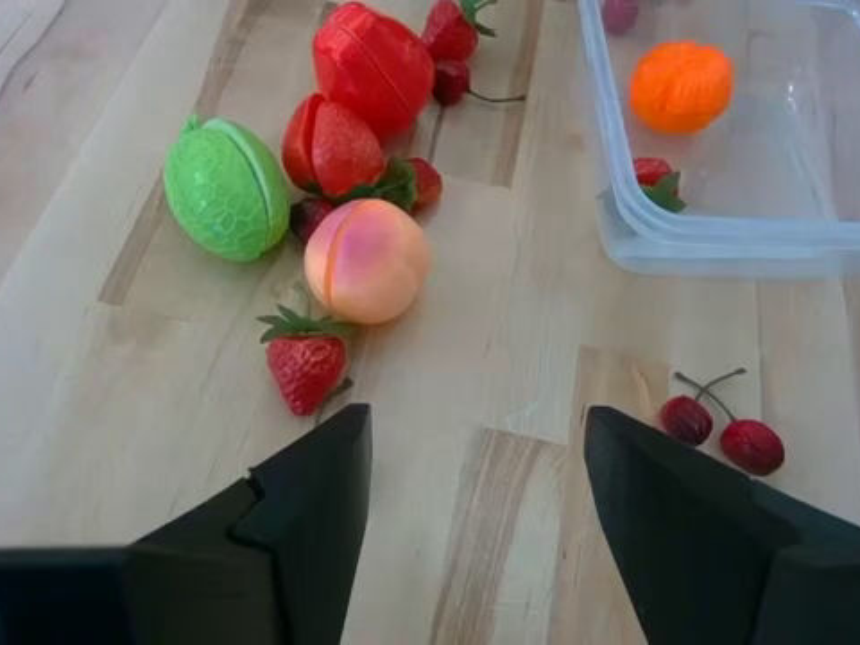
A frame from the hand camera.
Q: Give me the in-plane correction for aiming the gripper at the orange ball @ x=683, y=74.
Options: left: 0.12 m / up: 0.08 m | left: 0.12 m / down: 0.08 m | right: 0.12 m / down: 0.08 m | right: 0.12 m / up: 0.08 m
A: right: 0.12 m / up: 0.08 m
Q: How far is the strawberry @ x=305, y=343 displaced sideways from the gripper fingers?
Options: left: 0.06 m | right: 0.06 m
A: left: 0.06 m
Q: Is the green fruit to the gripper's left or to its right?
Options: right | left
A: left
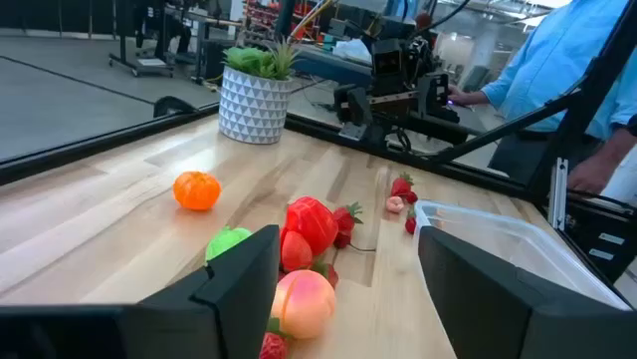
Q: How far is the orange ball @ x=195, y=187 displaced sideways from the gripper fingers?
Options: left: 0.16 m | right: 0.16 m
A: left: 0.16 m
